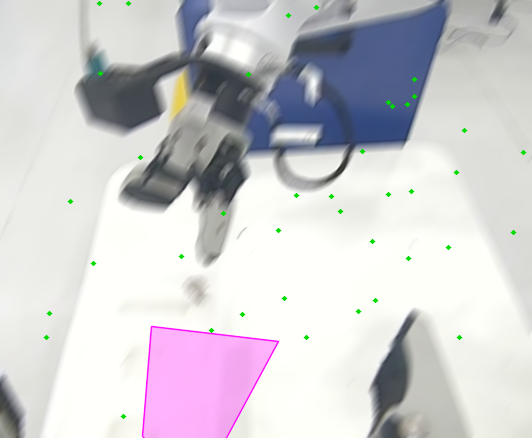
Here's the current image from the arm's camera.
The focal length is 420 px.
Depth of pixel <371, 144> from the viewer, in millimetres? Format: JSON {"answer_mm": 856}
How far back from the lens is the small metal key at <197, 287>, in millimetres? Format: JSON {"answer_mm": 544}
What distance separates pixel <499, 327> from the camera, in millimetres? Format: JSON {"answer_mm": 557}
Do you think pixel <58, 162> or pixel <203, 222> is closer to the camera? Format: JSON {"answer": "pixel <203, 222>"}
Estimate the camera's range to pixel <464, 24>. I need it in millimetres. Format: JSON {"answer_mm": 2507}
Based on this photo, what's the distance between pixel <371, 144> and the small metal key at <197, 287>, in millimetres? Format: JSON {"answer_mm": 479}
